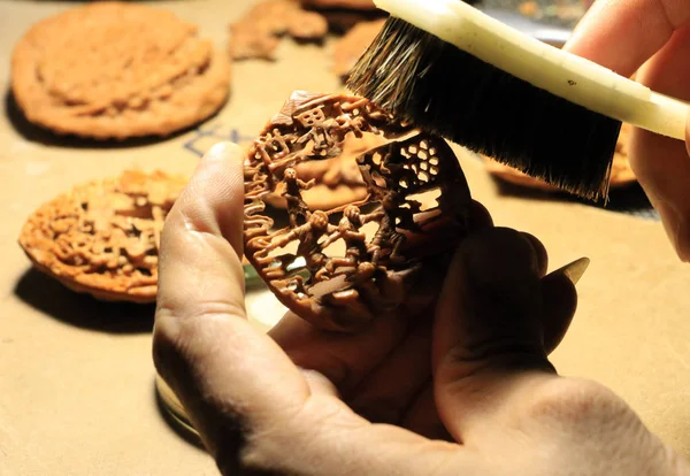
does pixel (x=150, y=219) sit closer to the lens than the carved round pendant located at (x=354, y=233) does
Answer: nope
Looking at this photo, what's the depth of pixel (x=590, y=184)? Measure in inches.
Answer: About 9.9 in.
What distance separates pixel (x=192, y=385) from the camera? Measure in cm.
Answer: Roughly 22.3 cm.
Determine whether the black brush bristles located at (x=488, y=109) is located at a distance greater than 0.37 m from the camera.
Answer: nope
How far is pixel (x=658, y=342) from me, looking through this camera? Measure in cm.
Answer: Around 33.4 cm.
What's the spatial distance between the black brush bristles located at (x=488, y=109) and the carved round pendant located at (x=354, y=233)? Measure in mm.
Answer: Best guess: 40 mm.
